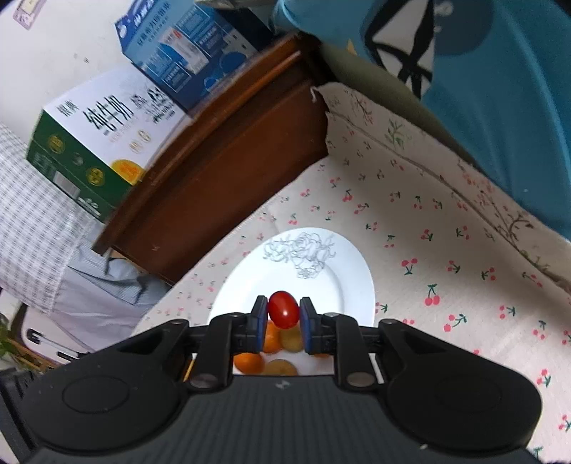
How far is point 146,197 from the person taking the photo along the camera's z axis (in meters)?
0.347

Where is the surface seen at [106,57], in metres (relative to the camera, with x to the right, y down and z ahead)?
(-0.490, -0.508, 0.479)

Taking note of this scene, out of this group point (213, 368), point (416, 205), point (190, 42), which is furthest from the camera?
point (190, 42)

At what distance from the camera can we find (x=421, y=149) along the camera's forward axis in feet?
0.540

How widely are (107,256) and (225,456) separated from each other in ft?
2.380

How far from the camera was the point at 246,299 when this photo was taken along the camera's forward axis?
302 millimetres

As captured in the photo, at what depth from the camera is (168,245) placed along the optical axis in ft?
1.419

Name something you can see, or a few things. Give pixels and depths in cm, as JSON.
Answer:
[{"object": "cherry tomato", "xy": [283, 308], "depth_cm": 14.1}]

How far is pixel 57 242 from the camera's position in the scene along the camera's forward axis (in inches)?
19.64

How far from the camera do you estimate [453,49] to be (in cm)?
7.0

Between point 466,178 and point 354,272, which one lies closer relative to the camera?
point 466,178

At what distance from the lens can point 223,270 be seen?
37.1 centimetres

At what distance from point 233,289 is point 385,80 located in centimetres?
27.4

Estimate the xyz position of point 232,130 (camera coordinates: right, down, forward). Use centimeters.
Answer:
(-6.5, -14.2, 32.0)

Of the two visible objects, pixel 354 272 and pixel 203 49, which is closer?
pixel 354 272

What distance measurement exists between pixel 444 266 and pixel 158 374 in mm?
202

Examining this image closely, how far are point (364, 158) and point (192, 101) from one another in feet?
1.423

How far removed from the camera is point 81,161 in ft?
0.952
